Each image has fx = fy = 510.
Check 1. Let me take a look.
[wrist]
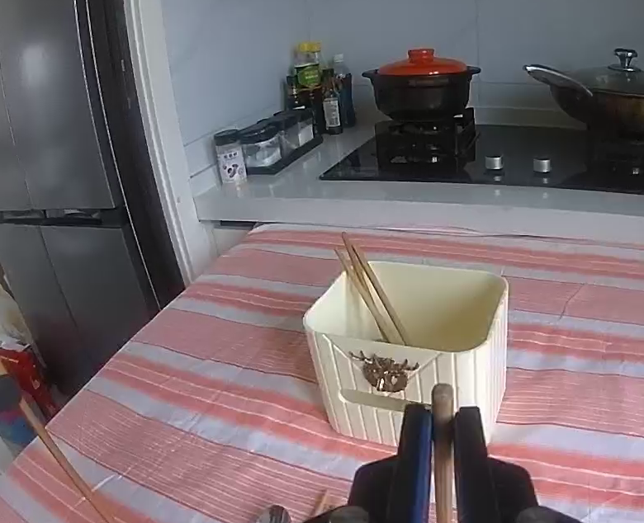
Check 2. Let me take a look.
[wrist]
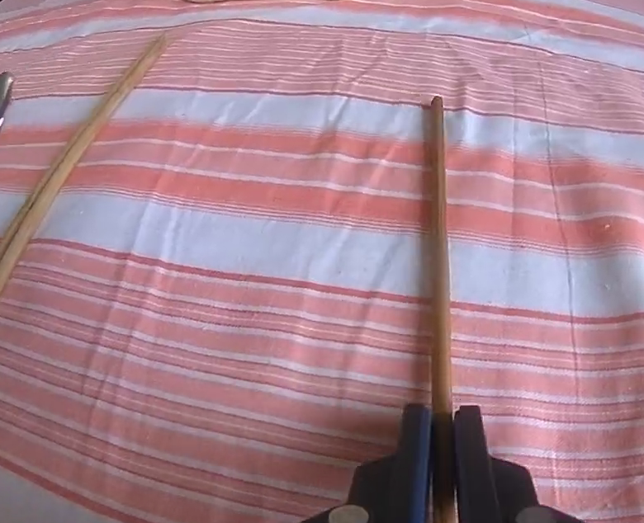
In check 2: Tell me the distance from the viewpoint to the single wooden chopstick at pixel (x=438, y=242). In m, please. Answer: 0.164 m.
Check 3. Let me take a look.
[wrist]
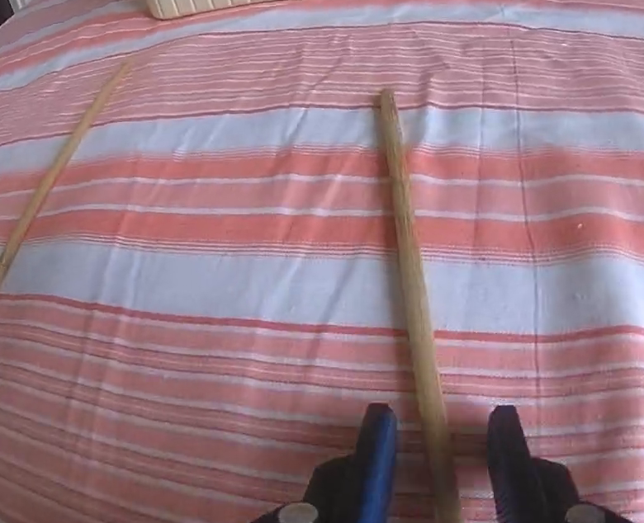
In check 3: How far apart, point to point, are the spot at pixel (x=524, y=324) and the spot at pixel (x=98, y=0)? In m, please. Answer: 0.498 m.
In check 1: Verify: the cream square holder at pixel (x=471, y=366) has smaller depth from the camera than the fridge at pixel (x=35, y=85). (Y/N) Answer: Y.
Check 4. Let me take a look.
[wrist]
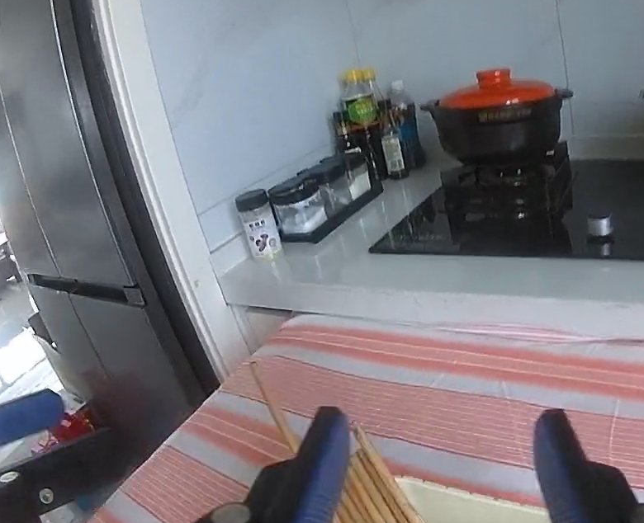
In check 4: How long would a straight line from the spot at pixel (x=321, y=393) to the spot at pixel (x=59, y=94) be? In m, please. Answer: 0.721 m.
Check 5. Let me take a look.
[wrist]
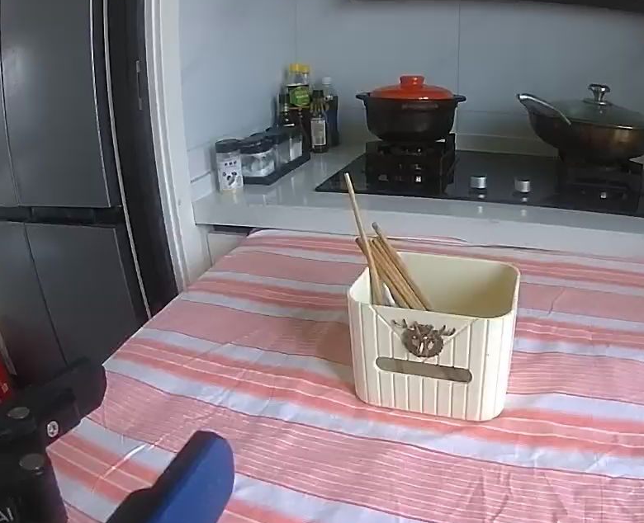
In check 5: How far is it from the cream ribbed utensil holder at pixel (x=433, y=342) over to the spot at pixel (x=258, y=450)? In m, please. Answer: 0.205 m.
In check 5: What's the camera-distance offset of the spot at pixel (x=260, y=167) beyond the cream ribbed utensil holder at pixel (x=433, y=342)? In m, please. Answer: 0.678 m.
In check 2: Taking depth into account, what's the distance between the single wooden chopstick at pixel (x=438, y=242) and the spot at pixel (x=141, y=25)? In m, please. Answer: 0.289 m.
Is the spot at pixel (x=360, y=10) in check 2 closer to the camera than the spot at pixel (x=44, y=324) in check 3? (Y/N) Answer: N.
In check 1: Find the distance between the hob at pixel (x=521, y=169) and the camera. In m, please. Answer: 0.889 m.
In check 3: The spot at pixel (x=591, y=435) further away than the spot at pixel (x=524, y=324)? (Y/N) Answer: N.
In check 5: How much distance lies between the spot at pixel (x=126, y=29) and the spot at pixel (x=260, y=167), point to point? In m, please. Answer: 0.441 m.
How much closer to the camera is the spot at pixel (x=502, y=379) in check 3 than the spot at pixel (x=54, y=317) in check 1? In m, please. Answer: 1.368 m.
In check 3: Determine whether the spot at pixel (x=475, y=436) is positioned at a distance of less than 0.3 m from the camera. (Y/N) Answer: Y.
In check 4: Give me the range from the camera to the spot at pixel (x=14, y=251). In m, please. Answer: 1.412 m.
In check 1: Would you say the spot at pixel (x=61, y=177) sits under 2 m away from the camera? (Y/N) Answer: Y.
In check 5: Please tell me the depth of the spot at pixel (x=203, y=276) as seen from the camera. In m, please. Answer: 0.851 m.
